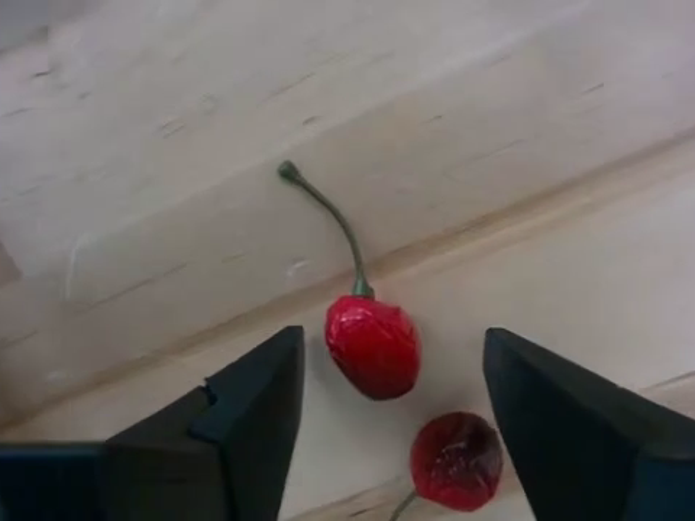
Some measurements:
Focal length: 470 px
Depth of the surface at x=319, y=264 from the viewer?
about 0.109 metres
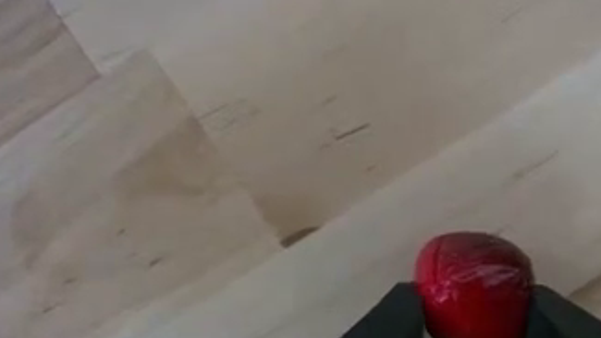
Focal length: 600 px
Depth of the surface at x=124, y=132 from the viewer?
about 0.116 metres
